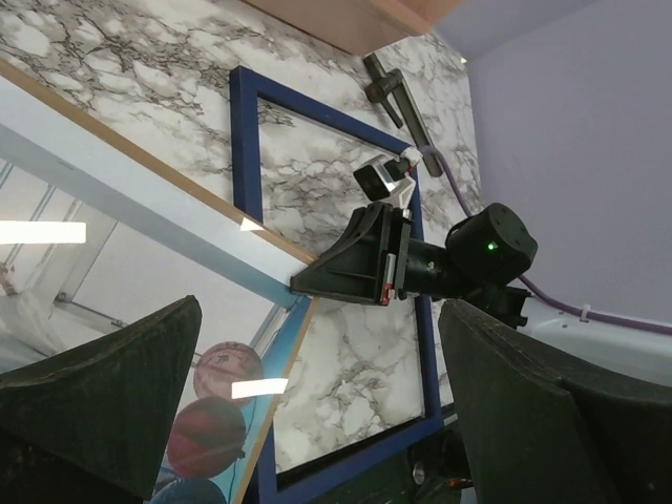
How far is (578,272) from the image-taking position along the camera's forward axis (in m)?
0.794

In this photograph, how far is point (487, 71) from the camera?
936 mm

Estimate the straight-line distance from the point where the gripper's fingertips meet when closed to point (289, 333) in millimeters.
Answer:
231

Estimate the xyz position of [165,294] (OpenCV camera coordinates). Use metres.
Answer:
(-0.130, 0.028, 0.306)

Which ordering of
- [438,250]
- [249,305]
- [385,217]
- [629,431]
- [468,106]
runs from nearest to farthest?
[629,431] < [249,305] < [385,217] < [438,250] < [468,106]

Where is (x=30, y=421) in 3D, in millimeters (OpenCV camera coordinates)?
(-50, 27, 66)

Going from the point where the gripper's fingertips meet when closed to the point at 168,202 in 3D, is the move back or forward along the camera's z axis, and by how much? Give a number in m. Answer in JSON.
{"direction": "forward", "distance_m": 0.158}

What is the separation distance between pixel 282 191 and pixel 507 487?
1.312 feet

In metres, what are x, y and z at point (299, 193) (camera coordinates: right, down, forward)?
(-0.045, -0.074, 0.478)

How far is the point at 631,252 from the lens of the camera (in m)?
0.740

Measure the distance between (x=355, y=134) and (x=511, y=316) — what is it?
314 mm

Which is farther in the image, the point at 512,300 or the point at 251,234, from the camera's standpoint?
the point at 512,300

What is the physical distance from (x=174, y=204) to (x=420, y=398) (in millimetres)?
463

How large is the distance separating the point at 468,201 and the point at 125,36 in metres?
0.676

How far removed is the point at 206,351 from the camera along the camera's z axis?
32.5cm

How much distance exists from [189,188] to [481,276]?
0.284 meters

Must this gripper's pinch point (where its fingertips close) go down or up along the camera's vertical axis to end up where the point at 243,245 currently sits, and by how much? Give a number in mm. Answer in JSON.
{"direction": "up", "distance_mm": 29}

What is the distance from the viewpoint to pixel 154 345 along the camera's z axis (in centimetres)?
11.1

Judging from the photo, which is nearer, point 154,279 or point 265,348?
point 154,279

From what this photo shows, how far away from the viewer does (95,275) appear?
0.915 ft

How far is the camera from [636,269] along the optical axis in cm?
73.4

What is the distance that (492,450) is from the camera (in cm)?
10.0

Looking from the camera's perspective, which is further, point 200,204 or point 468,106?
point 468,106

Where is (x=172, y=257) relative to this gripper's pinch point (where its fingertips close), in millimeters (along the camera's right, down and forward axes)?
(-119, -18, 160)

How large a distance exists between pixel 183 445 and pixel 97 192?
0.194 m

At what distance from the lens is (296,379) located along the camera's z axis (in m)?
0.437

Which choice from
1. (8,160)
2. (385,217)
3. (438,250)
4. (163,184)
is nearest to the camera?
(8,160)
